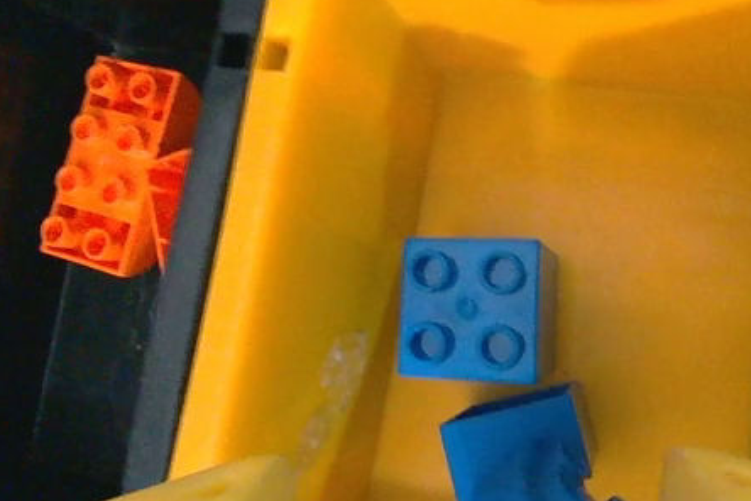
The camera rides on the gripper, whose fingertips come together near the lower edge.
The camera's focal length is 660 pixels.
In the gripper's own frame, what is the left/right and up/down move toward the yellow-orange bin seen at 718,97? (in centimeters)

Move 6.4cm to the right and 3.0cm up to align with the yellow-orange bin seen at 718,97.

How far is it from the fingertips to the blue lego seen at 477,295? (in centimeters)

5.7cm.

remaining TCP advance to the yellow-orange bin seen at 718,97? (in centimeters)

That'd be 10.2cm.

